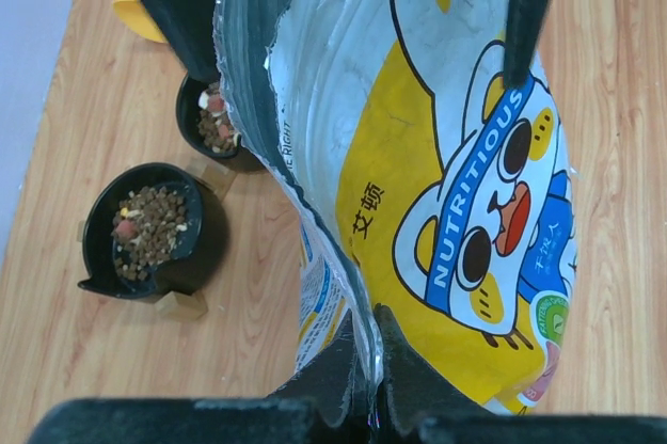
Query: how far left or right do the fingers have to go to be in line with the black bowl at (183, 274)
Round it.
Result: 16 centimeters to the left
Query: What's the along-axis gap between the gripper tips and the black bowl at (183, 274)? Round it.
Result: about 16 centimeters
